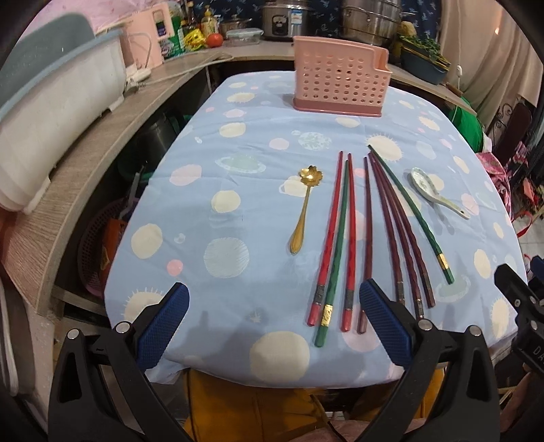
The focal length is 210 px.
- What's nearer the camera in this picture, pixel (116, 213) or pixel (299, 101)? Return JSON.
- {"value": "pixel (299, 101)"}
- For this image, is pixel (214, 349) less than 30 cm away from the camera? Return JSON.
- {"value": true}
- At what distance from the camera does pixel (100, 149) appear in cm? A rough figure will do. Return JSON.
- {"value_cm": 22}
- What distance separates pixel (260, 309) from the camera in cm? A rough figure will do. Return JSON.
- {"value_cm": 18}
- Estimate the true distance between pixel (293, 196) and pixel (356, 169). (Unit: cm) A rough figure will do. Return JSON.
- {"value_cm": 10}
